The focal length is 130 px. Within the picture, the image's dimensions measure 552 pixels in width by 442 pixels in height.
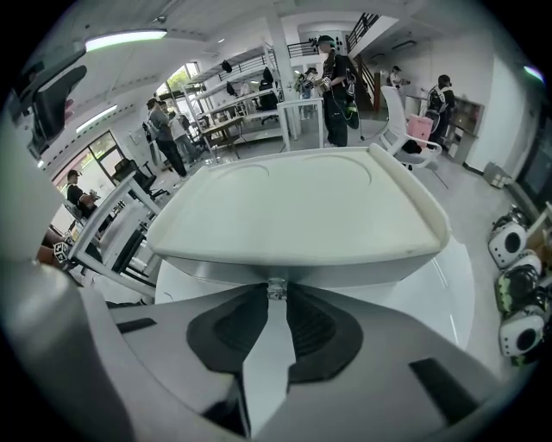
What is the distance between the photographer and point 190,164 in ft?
10.031

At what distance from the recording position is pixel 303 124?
2655 mm

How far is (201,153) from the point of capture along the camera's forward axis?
348.6cm

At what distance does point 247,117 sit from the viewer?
2.223m

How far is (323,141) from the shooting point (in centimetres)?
166.5

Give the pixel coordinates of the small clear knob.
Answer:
(276, 290)

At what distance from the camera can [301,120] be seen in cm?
260.2

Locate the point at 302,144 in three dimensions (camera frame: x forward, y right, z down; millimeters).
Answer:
(2194, 459, -1385)

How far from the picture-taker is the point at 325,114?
1.434 m

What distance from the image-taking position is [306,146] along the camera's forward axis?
2095mm
